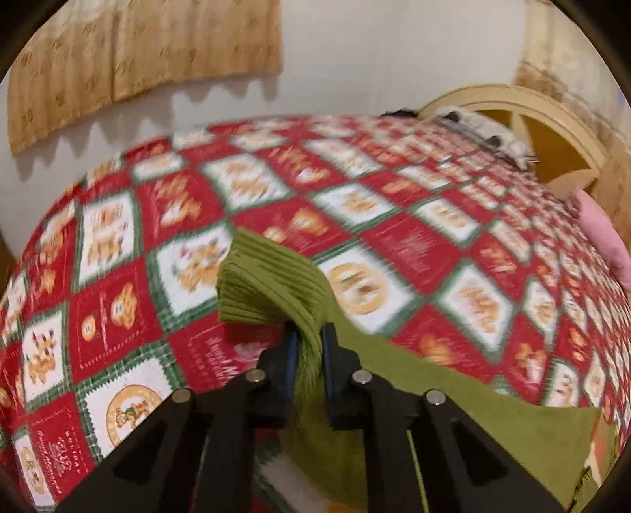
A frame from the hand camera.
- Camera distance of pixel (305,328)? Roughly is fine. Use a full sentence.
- The z-distance from the camera to pixel (305,328) is 11 cm.
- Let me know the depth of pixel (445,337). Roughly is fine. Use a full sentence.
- In camera coordinates, pixel (445,337) has a depth of 16 cm.
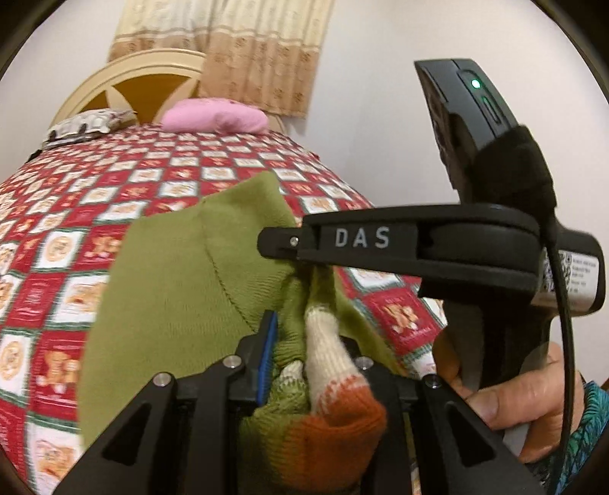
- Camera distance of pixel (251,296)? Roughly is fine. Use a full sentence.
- The z-distance from the camera to pixel (251,296) is 13 cm.
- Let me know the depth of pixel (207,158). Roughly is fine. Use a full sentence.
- In camera coordinates, pixel (207,158) has a depth of 59 cm.
